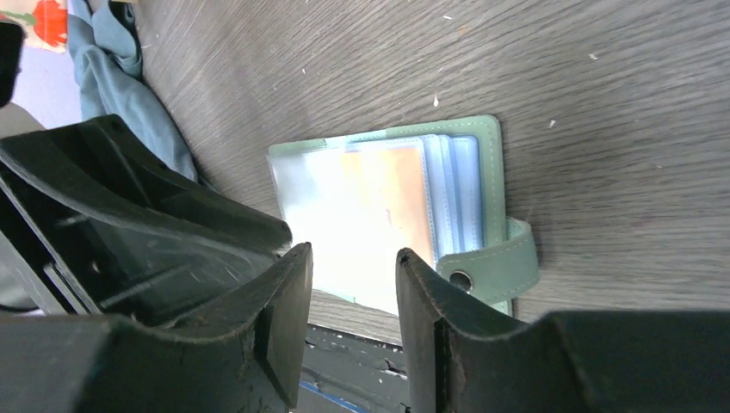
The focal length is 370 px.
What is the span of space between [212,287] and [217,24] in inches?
8.09

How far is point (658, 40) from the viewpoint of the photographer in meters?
0.10

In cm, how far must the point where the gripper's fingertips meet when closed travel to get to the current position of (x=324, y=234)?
9.4

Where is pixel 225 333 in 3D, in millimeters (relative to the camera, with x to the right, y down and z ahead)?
(-22, 20, 61)

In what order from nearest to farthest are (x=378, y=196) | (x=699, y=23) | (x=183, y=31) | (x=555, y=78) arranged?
(x=699, y=23) → (x=555, y=78) → (x=378, y=196) → (x=183, y=31)

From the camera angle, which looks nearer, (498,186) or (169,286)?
(498,186)

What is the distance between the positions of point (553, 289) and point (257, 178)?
22.4cm

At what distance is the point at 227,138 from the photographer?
1.027ft

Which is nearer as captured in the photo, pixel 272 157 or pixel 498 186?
pixel 498 186

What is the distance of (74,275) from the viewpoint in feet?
0.51

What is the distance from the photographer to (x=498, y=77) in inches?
5.45

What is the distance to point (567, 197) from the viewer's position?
0.433 ft

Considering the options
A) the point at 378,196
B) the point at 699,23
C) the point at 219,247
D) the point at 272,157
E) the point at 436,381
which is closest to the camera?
the point at 436,381

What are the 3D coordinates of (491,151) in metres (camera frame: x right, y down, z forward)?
(0.051, -0.023, 0.146)

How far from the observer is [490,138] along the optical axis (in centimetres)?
14.5

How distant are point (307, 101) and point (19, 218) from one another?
5.85 inches

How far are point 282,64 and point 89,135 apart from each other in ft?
0.37

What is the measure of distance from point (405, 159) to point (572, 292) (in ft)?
0.29

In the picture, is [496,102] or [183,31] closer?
[496,102]

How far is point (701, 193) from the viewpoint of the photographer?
10.6 centimetres

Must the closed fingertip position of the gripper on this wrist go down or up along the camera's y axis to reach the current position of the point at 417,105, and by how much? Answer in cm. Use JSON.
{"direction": "up", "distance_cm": 6.6}

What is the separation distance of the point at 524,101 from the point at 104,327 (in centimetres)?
14.0

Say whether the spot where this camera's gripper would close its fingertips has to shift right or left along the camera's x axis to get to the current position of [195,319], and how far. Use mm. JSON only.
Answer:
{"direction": "left", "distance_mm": 31}

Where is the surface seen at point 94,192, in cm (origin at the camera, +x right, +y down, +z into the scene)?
(-11.3, -0.8, 15.6)

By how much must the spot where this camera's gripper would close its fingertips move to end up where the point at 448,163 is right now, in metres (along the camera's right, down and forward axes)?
(0.040, -0.039, 0.009)

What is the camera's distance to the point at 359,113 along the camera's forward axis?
196mm

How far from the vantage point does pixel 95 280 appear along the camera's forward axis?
162mm
